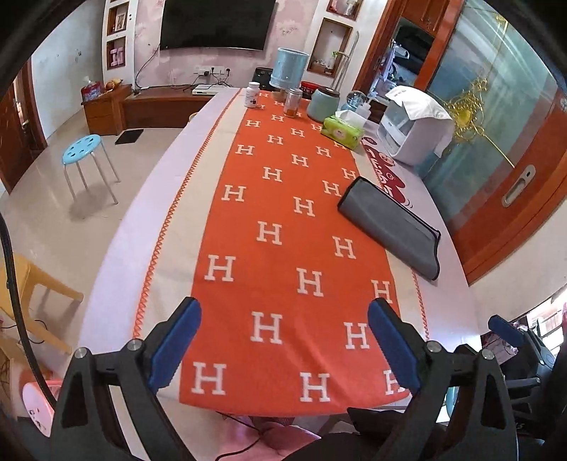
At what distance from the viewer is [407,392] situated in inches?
10.40

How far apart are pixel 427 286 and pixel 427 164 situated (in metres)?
0.57

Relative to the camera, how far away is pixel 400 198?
22.94 inches

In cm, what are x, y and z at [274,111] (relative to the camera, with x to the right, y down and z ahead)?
(-2.9, -48.9, 72.9)

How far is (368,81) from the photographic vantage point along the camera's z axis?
4.163 ft

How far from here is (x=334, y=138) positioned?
0.67 meters

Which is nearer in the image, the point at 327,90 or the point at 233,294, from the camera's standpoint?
the point at 233,294

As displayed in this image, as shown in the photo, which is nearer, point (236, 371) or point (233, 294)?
point (236, 371)

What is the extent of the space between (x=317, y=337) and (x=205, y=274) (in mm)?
198

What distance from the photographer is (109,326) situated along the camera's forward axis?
9.10 inches

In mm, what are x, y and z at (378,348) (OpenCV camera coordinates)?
(163, 182, 310)

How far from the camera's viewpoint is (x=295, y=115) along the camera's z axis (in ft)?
2.38

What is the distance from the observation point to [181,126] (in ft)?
5.90

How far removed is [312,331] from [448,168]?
2.662 ft

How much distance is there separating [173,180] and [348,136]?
0.55 meters

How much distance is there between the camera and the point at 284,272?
35.8 cm

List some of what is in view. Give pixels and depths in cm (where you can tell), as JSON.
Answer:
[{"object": "yellow chair", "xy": [31, 279]}, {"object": "blue stool", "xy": [83, 146]}, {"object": "white appliance", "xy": [413, 127], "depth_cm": 59.3}, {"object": "blue bin", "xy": [288, 69], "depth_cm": 68.0}, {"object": "green tissue box", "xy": [341, 129], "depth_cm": 64.0}, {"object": "towel", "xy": [389, 226], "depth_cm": 47.1}]

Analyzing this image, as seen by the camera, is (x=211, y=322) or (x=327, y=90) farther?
(x=327, y=90)
